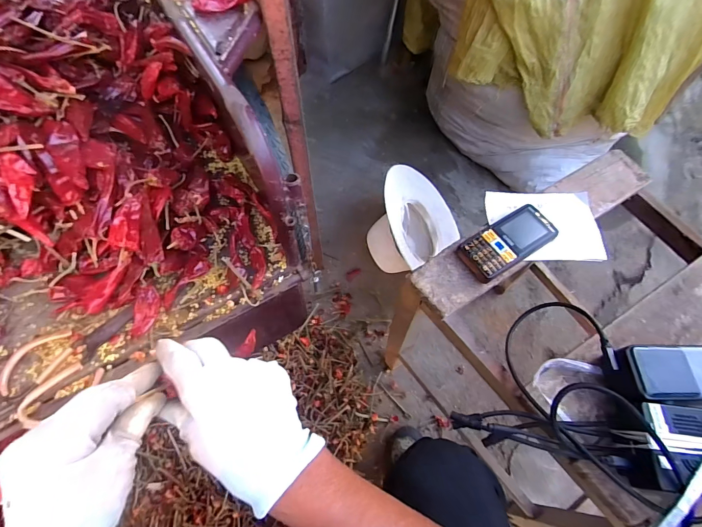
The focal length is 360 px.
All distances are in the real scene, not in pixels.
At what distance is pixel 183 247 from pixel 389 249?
1.621ft

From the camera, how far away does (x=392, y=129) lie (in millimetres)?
1177

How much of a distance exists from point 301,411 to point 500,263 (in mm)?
489

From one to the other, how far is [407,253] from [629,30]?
1.835 ft

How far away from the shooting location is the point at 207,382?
276 mm

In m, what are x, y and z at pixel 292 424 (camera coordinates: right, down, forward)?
(-0.048, 0.131, 0.294)

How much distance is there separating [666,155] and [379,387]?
3.385 ft

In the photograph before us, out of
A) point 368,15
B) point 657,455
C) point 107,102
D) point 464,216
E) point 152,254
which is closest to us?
point 657,455

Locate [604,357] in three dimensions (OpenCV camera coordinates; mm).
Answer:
(266, 98, 377)

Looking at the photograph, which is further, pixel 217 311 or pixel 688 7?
pixel 688 7

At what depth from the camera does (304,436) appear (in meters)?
0.291

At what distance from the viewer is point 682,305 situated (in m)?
0.426

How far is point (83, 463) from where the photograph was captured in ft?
0.753

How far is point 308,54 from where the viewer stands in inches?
47.31

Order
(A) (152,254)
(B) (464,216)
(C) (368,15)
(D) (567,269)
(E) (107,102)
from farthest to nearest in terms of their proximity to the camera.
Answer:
1. (C) (368,15)
2. (B) (464,216)
3. (D) (567,269)
4. (E) (107,102)
5. (A) (152,254)

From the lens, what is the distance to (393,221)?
750mm

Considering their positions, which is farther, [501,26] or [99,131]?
[501,26]

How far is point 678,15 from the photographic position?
64.1cm

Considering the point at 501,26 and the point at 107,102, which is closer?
the point at 107,102

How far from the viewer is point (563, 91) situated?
0.720 metres

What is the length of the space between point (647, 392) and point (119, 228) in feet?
1.971

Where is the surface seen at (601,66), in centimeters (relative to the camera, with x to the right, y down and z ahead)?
(47.7, -37.5, 68.6)

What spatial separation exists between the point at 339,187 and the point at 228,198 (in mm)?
550
